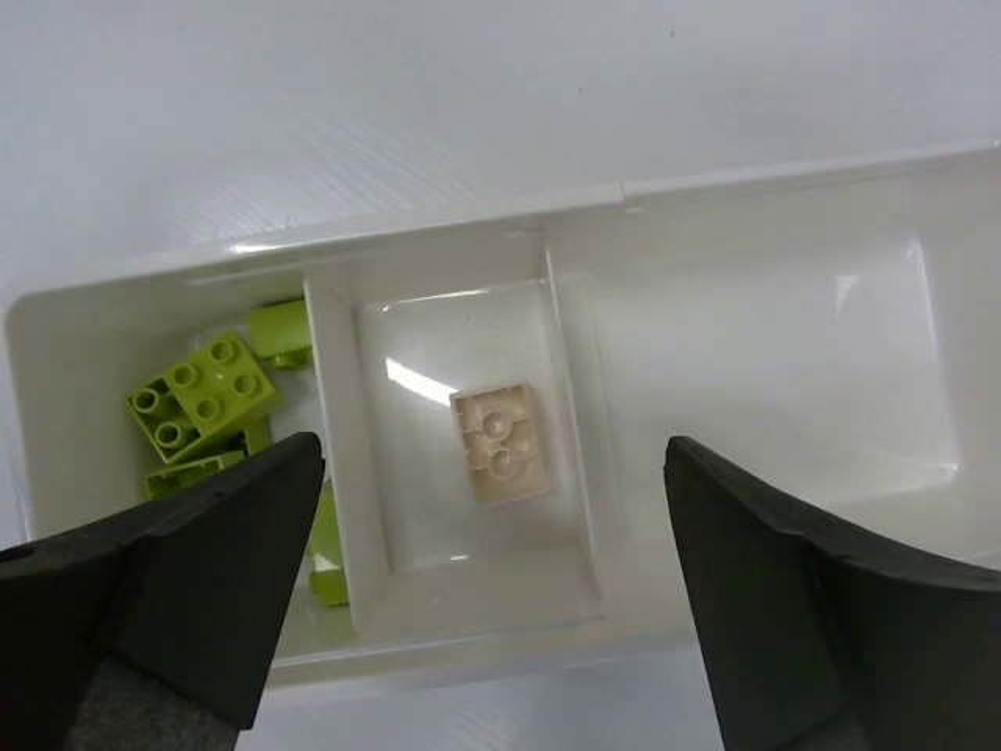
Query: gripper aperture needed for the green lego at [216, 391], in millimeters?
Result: 33
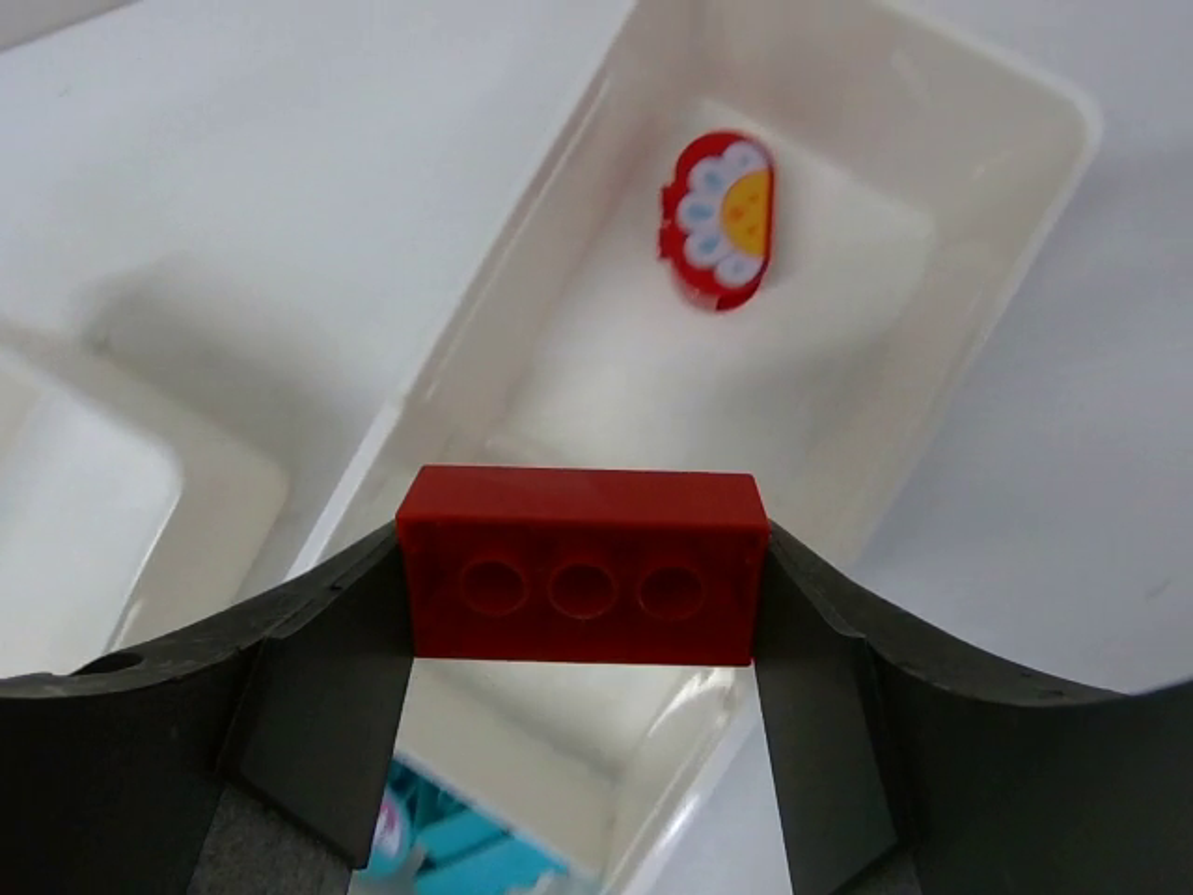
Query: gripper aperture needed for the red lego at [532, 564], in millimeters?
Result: 34
